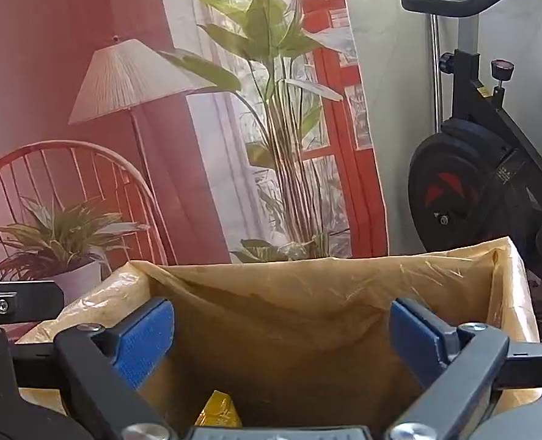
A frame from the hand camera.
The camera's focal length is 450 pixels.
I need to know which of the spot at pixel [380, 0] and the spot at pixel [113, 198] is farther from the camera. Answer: the spot at pixel [380, 0]
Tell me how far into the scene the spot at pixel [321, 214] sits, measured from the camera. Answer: 100.0 centimetres
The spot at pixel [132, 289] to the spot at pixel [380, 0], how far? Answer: 121.0 centimetres
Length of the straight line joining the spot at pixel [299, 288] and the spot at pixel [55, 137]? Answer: 61.6 centimetres
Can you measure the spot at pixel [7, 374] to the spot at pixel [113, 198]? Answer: 78.6 centimetres
